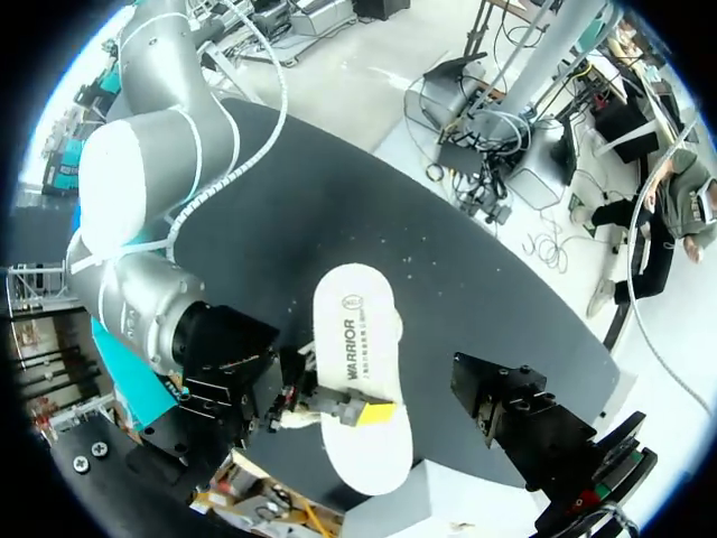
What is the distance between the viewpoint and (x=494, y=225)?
0.93 m

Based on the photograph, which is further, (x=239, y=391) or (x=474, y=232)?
(x=474, y=232)

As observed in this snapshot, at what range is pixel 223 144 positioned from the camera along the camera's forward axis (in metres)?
0.36

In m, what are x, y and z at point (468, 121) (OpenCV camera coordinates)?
(0.414, -0.624, 0.738)

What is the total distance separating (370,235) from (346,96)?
3.948 feet

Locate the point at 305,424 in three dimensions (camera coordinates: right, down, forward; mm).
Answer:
(-99, 239, 321)

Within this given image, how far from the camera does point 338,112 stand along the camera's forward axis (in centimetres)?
106.2

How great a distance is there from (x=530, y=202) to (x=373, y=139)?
2.705 feet

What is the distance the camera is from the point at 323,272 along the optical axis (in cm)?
34.3

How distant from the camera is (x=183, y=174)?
1.228 ft

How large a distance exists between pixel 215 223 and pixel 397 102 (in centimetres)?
116.6

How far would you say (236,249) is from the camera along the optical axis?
1.180 ft

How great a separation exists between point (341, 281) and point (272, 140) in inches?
9.09

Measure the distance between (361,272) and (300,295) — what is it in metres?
0.19

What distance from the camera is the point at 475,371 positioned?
84 mm

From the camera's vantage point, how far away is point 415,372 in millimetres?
334

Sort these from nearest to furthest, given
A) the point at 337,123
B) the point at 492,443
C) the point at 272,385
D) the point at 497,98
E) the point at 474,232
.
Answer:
1. the point at 492,443
2. the point at 272,385
3. the point at 474,232
4. the point at 497,98
5. the point at 337,123

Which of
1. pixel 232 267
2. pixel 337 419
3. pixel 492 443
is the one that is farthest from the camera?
pixel 232 267

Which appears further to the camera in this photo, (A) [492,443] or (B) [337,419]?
(B) [337,419]

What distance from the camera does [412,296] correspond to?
0.33 metres

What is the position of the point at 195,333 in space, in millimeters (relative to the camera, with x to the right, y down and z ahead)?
(-125, 42, 137)

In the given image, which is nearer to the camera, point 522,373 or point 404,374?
point 522,373

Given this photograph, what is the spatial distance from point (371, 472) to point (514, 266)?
0.34 metres
